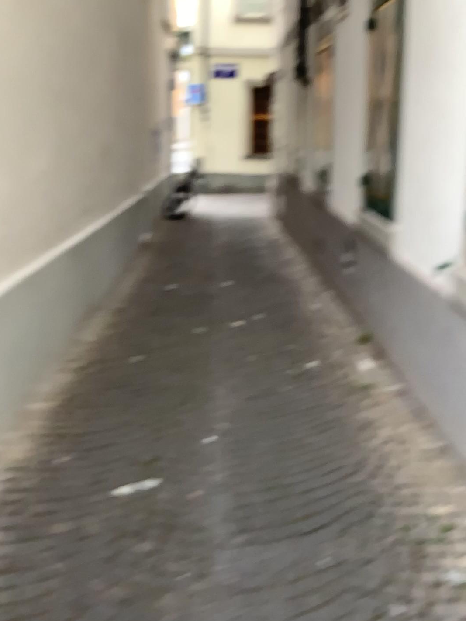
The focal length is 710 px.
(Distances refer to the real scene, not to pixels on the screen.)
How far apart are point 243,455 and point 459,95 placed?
189 cm

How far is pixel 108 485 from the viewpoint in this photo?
303 centimetres

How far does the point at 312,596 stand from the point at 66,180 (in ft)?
10.8

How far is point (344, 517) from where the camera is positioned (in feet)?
9.12

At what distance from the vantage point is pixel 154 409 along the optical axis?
12.7ft

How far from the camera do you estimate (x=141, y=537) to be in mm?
2650

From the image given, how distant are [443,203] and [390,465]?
1.23 meters

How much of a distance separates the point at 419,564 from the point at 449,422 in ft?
3.02

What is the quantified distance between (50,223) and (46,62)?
938mm

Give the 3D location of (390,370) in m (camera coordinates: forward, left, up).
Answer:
(4.45, -1.00, -0.38)

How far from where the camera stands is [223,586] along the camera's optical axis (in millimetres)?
2385

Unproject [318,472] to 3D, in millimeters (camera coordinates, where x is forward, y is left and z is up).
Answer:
(3164, -382, -721)

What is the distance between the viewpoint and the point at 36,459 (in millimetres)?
3211

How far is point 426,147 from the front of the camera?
360 centimetres

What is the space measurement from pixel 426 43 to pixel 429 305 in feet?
4.43

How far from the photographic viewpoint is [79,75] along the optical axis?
4981mm

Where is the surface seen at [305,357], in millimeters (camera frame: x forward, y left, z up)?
(4763, -488, -316)

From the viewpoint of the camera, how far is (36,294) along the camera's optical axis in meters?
4.01
